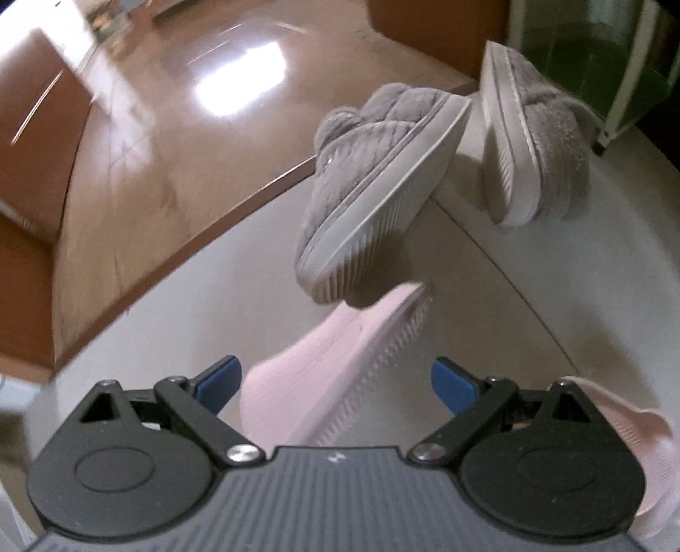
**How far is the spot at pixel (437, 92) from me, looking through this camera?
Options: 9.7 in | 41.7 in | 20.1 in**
9.7 in

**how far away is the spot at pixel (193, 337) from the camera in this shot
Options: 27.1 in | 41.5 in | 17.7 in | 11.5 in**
11.5 in

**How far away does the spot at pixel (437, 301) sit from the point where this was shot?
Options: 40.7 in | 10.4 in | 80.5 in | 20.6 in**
10.4 in

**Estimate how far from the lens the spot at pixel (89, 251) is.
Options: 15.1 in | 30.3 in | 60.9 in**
15.1 in

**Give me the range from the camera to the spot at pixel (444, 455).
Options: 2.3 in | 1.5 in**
2.3 in

